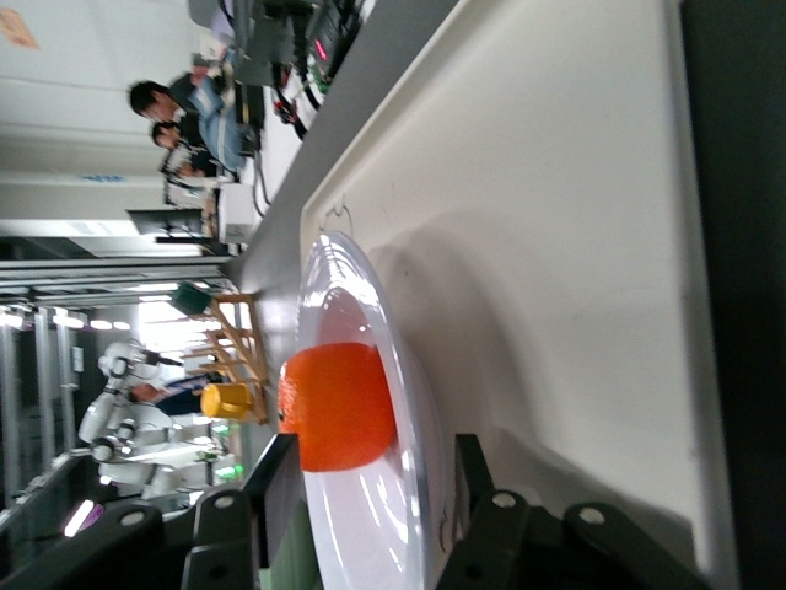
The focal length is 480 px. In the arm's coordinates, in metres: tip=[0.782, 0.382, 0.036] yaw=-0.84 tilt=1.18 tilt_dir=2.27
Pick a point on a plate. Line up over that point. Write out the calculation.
Plate: at (377, 513)
Spot straight below the gripper: (429, 457)
Gap right in the image ≈ -0.098 m
Gap up in the image ≈ -0.077 m
Image right, in the arm's axes = (cos(yaw), sin(yaw)) = (cos(-0.84), sin(-0.84)) = (0.667, -0.745)
Image up, in the arm's axes = (-sin(yaw), cos(yaw)) = (0.745, 0.667)
Move = gap right × image right + gap up × image up = -0.098 × (0.667, -0.745) + (-0.077) × (0.745, 0.667) = (-0.123, 0.022) m
Goal = tip + move = (0.782, 0.382) + (-0.123, 0.022) = (0.659, 0.404) m
Length of the move = √((-0.123)² + 0.022²) = 0.125 m
Lined up before moving (within 0.02 m)? 0.125 ≥ 0.02, so no
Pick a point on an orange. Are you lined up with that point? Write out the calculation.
Orange: at (334, 396)
Spot straight below the gripper: (429, 457)
Gap right in the image ≈ -0.070 m
Gap up in the image ≈ 0.005 m
Image right, in the arm's axes = (cos(yaw), sin(yaw)) = (cos(-0.84), sin(-0.84)) = (0.667, -0.745)
Image up, in the arm's axes = (-sin(yaw), cos(yaw)) = (0.745, 0.667)
Move = gap right × image right + gap up × image up = -0.070 × (0.667, -0.745) + 0.005 × (0.745, 0.667) = (-0.043, 0.055) m
Goal = tip + move = (0.782, 0.382) + (-0.043, 0.055) = (0.739, 0.437) m
Length of the move = √((-0.043)² + 0.055²) = 0.070 m
Lined up (within 0.02 m)? 0.070 ≥ 0.02, so no
